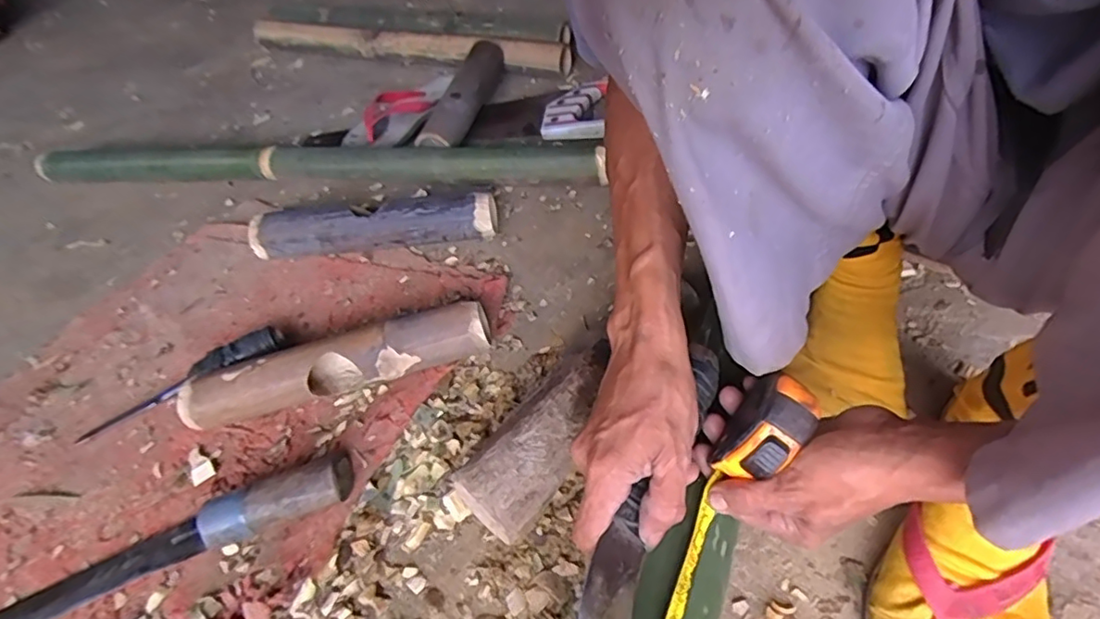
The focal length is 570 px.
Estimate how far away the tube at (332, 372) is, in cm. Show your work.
Edges: (176, 411), (486, 321)
True size ≈ 30.5 cm
Apparent size = √((486 − 176)² + (411 − 321)²) = 323 px
Distance = focal length × true size / apparent size = 570 × 30.5 / 323 = 53.8 cm
